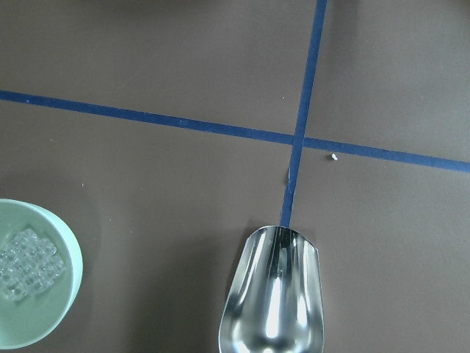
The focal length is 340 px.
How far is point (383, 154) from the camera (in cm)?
34.7
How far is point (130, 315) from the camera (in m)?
0.36
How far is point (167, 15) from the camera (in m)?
0.35
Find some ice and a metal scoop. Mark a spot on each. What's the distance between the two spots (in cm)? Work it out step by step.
Ice: at (31, 265), depth: about 35.2 cm
Metal scoop: at (273, 312), depth: about 32.6 cm
Gap in the image plane: about 25.1 cm
Depth gap = 35.2 - 32.6 = 2.6 cm
Distance = sqrt(gap in the image plane^2 + depth gap^2) = sqrt(25.1^2 + 2.6^2) = 25.2 cm
